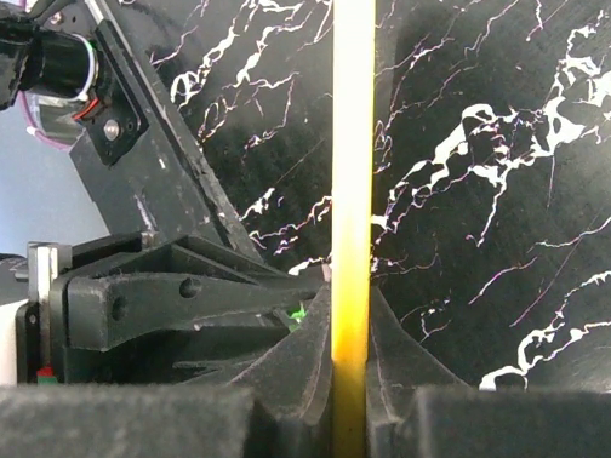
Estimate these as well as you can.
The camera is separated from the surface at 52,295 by 17 centimeters.
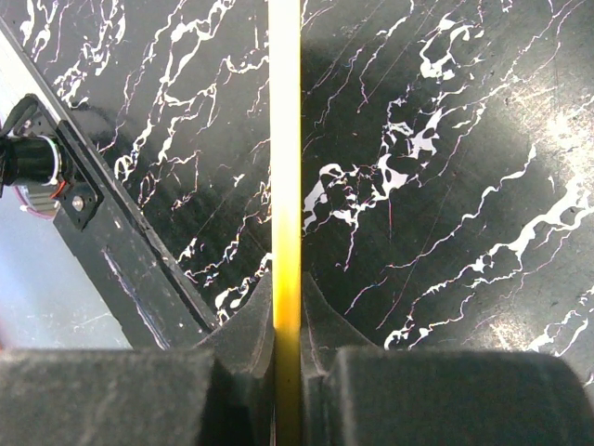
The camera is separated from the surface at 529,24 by 25 centimeters.
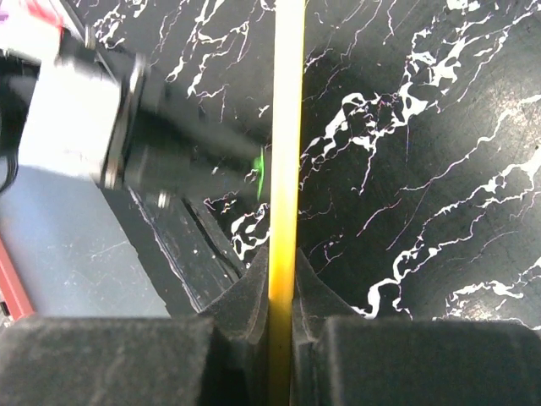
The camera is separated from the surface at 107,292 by 57 centimeters.
